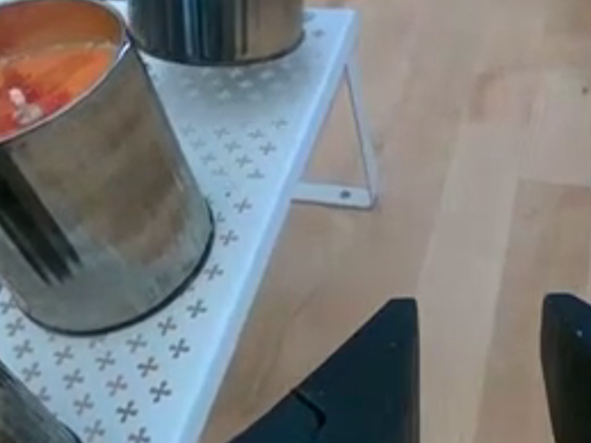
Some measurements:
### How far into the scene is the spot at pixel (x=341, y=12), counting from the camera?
Looks like 37.2 cm.

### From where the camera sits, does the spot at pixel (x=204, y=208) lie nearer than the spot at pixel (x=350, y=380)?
No.

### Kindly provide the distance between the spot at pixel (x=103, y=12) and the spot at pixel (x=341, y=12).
Around 16.0 cm.

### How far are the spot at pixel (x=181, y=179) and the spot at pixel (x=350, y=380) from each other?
They're about 19.1 cm apart.

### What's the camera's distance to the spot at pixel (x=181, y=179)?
Estimated at 26.1 cm.

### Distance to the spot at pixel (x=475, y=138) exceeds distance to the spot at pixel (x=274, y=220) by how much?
Looks like 19.7 cm.

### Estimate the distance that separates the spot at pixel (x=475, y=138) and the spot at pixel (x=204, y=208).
It comes to 26.4 cm.

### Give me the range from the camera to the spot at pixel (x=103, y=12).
Somewhere near 24.2 cm.

